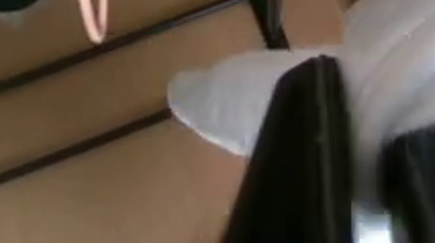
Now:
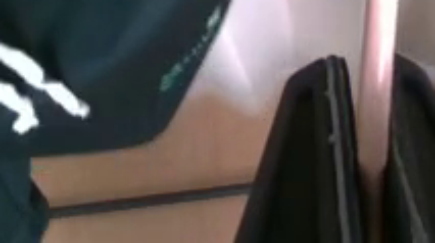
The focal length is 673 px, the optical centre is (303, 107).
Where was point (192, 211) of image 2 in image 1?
[99, 66]
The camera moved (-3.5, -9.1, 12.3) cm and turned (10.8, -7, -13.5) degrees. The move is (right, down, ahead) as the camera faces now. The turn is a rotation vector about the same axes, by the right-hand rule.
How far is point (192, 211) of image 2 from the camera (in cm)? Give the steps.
Match in image 1: (99, 66)
Lens distortion: small
Corrected for the turn = (99, 66) rotated by (-10.8, 7, 13.5) degrees = (185, 156)
Shift in y = 156 - 211 = -55 px
Pixels from centre = 156 - 107 = 49 px
Depth = (focal length · move down - pixels from centre · move ahead) / shift = (673 · (-9.1) - 49 · 12.3) / (-55) = (-6124.3 - 602.7) / (-55) = -6727 / (-55) = 122.3 cm
